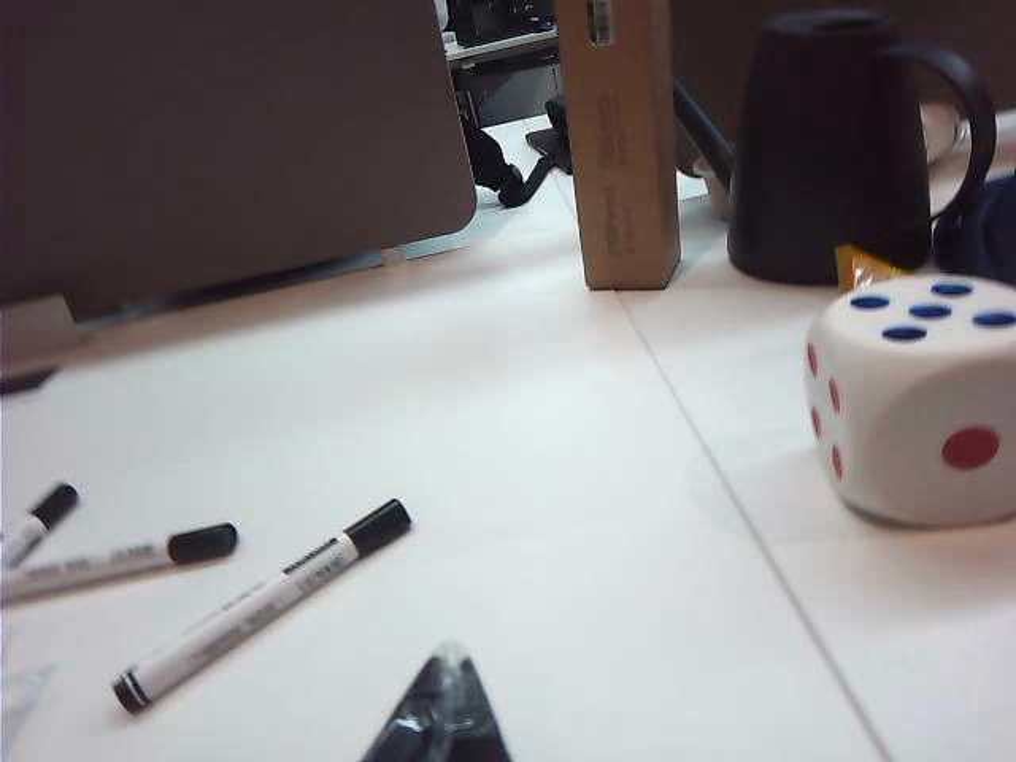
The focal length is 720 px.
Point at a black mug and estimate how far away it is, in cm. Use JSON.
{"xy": [832, 143], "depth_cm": 49.7}
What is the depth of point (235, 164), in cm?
70.5
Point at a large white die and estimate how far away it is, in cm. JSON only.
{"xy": [912, 397], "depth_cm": 27.2}
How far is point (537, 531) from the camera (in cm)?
35.2
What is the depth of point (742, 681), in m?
0.257
